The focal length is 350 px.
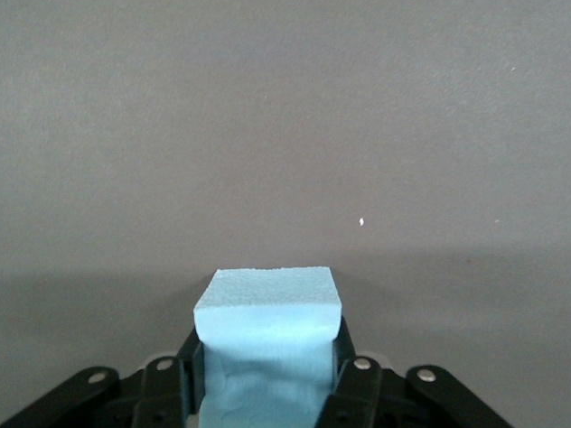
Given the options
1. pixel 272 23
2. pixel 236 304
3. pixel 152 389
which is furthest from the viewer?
pixel 272 23

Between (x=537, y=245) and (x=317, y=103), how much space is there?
0.147 metres

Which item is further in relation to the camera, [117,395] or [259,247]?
[259,247]

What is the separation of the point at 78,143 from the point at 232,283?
0.362 feet

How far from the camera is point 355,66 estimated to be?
0.183 m

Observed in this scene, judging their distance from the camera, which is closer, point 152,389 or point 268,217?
point 152,389

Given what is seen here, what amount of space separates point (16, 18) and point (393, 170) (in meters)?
0.207

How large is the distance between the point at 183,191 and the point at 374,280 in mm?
115

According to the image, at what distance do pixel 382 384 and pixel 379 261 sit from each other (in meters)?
0.093

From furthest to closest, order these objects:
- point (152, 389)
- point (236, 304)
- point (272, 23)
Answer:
1. point (272, 23)
2. point (236, 304)
3. point (152, 389)

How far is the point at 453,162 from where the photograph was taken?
0.621 feet

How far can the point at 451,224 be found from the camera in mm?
192

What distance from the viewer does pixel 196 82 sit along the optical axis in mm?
181

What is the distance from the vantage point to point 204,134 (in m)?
0.184

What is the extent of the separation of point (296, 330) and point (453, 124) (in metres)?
0.137

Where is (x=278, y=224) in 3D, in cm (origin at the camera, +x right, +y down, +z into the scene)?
(-0.4, 0.6, 18.9)

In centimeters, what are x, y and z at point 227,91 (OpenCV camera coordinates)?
(-3.0, -6.4, 18.2)

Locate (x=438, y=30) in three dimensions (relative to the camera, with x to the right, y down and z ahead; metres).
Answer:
(0.081, -0.097, 0.183)

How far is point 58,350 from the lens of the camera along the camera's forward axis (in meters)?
0.192

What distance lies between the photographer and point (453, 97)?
0.186 metres

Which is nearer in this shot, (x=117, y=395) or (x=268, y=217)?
(x=117, y=395)

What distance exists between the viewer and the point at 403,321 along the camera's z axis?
19.7 centimetres

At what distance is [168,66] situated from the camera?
0.591 ft
